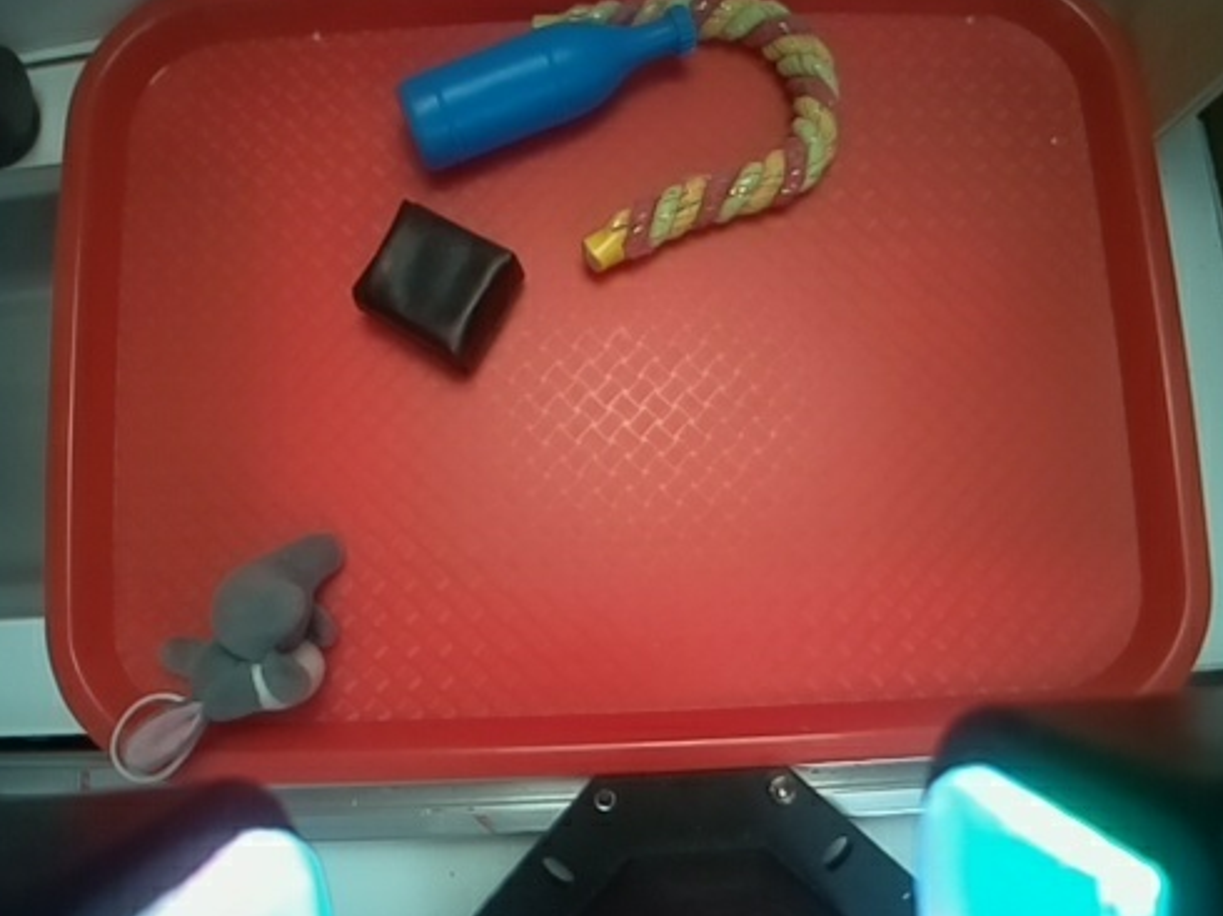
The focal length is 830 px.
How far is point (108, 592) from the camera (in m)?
0.286
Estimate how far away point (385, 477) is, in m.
0.294
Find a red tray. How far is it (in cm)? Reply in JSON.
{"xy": [872, 552], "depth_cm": 29.8}
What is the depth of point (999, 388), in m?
0.306
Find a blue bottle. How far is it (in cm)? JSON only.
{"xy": [530, 86], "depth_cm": 28.4}
